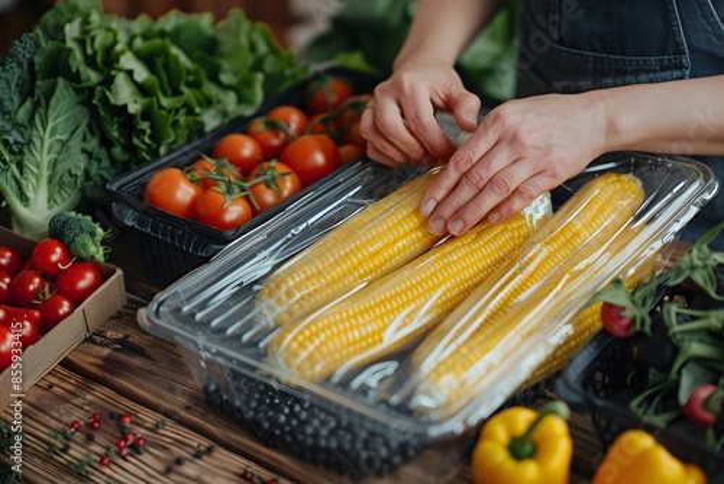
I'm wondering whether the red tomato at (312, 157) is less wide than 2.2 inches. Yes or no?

Yes.

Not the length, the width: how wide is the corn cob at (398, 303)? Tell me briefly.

Something like 1.6 inches.

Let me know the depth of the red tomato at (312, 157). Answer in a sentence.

The red tomato at (312, 157) sits about 40.7 inches away.

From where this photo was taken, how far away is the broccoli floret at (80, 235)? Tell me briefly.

Maybe 37.2 inches.

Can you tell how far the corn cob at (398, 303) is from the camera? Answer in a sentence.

It's roughly 32.9 inches from the lens.

